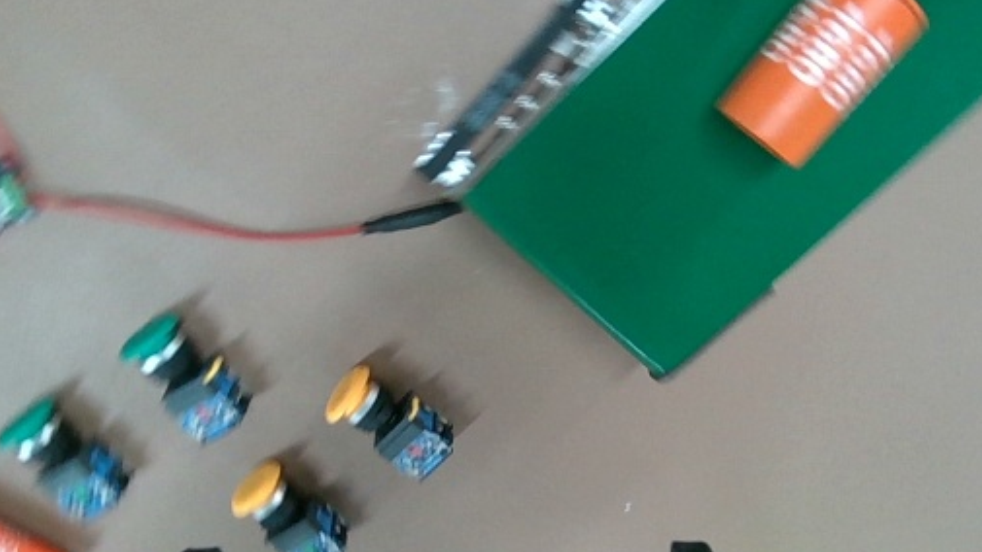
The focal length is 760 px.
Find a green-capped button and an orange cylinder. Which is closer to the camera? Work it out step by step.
Green-capped button: pixel (146, 345), depth ≈ 44.1 cm
Orange cylinder: pixel (854, 24), depth ≈ 32.2 cm
Comparison: 32.2 < 44.1
Closer to the camera: orange cylinder
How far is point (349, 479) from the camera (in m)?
0.52
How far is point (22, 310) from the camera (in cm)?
46.0
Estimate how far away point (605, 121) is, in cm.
35.7
